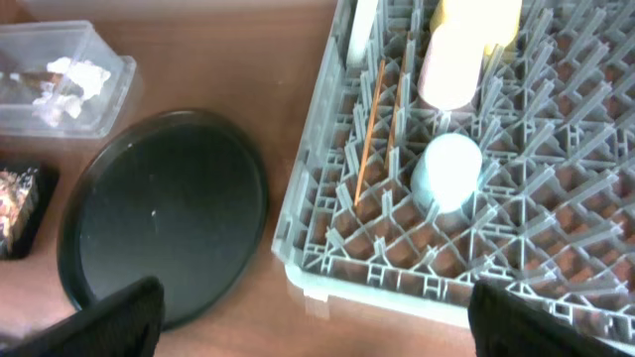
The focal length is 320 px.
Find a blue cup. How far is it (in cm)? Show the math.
Position in the image: (448, 171)
Edge pixels: (428, 211), (469, 137)
Size in the image = √((469 - 428)² + (211 - 137)²) = 85 px
Real size ≈ 9.4 cm
Depth = focal length × real size / size in the image = 320 × 9.4 / 85 = 35.4 cm
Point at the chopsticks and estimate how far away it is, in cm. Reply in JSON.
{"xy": [369, 129], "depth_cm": 46.7}
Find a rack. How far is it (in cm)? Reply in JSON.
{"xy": [297, 268], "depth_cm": 40.6}
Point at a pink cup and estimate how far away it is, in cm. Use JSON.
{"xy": [455, 64], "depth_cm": 36.6}
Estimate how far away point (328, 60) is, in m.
0.433
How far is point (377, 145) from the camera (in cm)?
46.6
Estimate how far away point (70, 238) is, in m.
0.532
